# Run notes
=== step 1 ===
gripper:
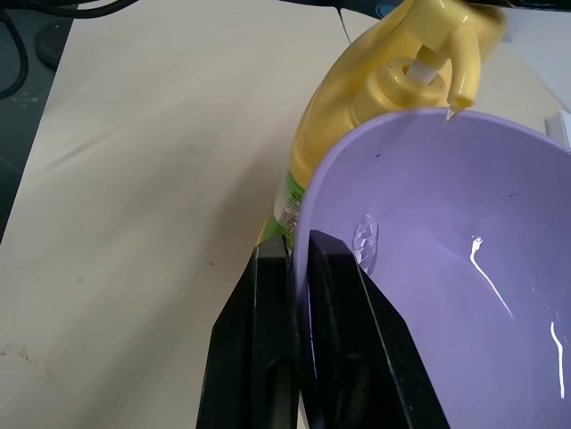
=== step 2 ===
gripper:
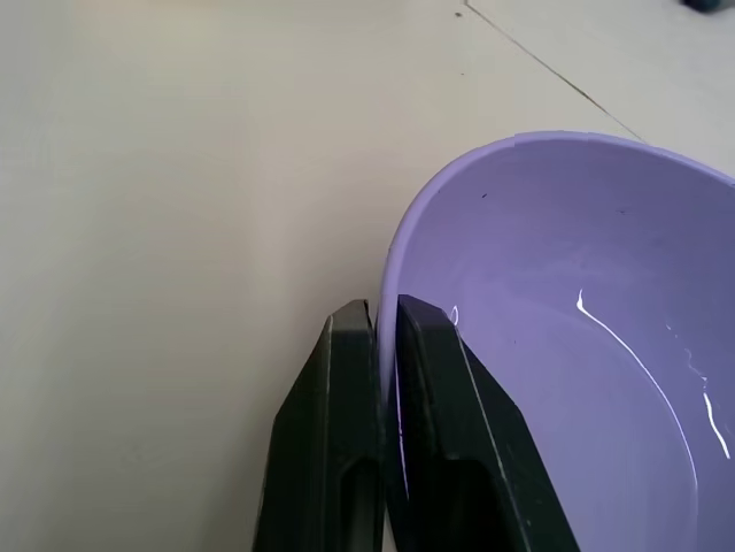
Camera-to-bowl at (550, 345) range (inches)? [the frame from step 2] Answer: 5.4 in
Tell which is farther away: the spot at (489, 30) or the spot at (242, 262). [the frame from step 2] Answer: The spot at (489, 30)
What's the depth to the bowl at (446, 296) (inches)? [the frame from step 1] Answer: 5.6 in
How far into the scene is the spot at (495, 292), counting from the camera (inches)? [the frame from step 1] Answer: 5.8 in
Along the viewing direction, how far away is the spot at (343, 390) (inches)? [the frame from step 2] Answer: 2.5 in
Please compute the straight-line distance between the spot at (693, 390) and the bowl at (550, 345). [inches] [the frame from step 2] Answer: 1.9 in
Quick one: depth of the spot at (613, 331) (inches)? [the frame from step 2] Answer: 5.7 in
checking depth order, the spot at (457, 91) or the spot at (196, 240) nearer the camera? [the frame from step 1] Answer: The spot at (457, 91)
